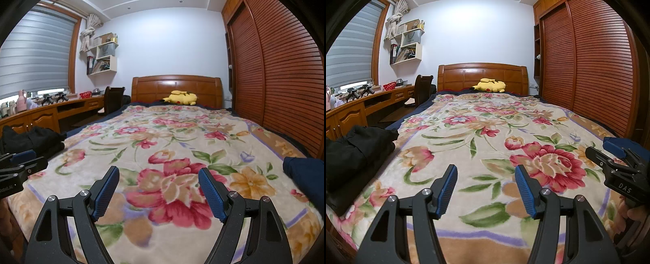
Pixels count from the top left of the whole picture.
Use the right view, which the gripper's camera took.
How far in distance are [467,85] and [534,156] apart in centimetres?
169.0

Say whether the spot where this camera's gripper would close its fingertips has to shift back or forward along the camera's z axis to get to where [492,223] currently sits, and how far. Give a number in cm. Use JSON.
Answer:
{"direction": "forward", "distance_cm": 6.0}

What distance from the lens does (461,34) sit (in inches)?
60.86

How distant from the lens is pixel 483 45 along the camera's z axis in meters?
1.676

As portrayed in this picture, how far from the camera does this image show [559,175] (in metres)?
0.304

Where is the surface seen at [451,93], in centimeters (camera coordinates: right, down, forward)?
(-50.5, -58.1, 163.9)

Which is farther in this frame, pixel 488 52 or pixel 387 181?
pixel 488 52

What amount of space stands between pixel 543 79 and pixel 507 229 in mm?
1875

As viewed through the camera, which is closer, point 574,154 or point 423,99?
point 574,154

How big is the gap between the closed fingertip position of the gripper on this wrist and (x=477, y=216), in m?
0.147

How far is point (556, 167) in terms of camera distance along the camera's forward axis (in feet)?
1.127

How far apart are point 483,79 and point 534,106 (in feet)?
2.945

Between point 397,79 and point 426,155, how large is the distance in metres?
2.224

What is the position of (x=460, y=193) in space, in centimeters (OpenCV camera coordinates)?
(-6.3, 13.6, 26.6)

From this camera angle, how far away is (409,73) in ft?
5.591

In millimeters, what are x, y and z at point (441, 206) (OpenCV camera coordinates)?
(-29, 45, 67)

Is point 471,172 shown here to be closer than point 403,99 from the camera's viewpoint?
Yes

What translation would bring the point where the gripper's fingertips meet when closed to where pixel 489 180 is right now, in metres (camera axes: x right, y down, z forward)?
(0.004, 0.083, 0.177)

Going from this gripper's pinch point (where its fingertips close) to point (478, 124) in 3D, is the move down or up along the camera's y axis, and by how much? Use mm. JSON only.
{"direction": "up", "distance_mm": 92}

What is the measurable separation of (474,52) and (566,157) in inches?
79.34

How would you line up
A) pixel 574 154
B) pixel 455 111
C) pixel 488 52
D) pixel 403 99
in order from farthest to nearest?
pixel 488 52, pixel 403 99, pixel 455 111, pixel 574 154

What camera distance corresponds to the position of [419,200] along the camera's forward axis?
0.062 metres

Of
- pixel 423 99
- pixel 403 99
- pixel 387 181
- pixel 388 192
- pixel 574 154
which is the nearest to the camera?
pixel 388 192

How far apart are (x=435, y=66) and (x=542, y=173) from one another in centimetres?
216.3

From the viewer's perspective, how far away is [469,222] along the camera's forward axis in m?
0.192

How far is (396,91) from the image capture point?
4.115 feet

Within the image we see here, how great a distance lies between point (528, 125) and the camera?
26.96 inches
